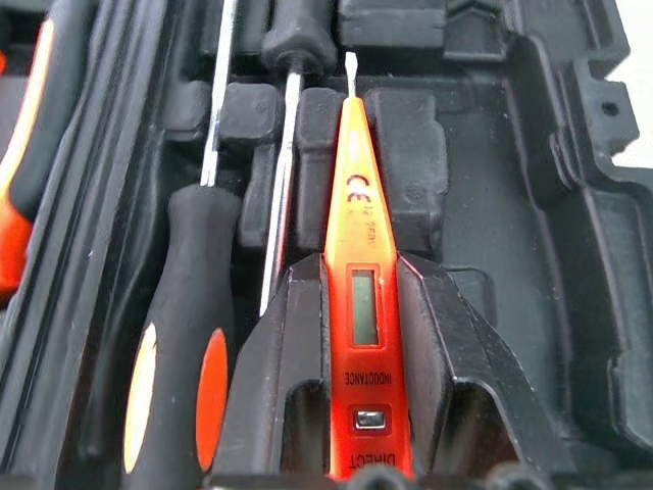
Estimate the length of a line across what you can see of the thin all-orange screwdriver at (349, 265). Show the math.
True size ~ 1.6 cm
Edges: (325, 266), (395, 264)
Size in pixels = sqrt((395 - 325)**2 + (266 - 264)**2) = 70 px
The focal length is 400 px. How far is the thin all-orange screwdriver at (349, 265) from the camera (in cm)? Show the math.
Distance from the camera = focal length * true size / size in pixels = 400 * 1.6 / 70 = 9.1 cm
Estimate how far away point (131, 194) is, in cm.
10.9
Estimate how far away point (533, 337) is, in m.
0.111
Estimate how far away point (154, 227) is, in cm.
10.9
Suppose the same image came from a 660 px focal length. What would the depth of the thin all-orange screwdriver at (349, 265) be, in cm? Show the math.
Distance from the camera = focal length * true size / size in pixels = 660 * 1.6 / 70 = 15.1 cm
